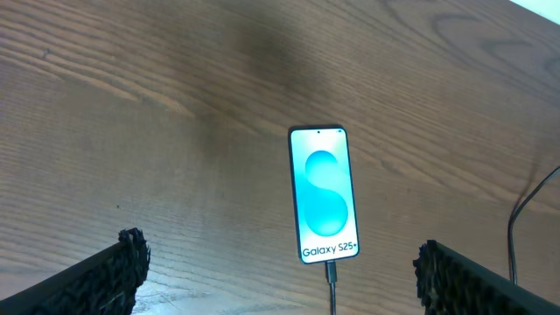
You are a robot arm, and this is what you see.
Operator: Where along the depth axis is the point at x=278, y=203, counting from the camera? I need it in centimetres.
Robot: 33.1 centimetres
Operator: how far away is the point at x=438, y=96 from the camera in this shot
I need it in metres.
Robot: 0.414 metres
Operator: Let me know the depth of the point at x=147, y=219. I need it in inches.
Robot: 11.5 inches
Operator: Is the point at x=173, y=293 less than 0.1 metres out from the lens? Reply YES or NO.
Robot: NO
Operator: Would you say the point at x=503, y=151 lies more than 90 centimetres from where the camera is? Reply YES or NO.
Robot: NO
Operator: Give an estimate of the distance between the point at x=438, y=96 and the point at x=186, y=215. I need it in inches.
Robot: 15.0 inches
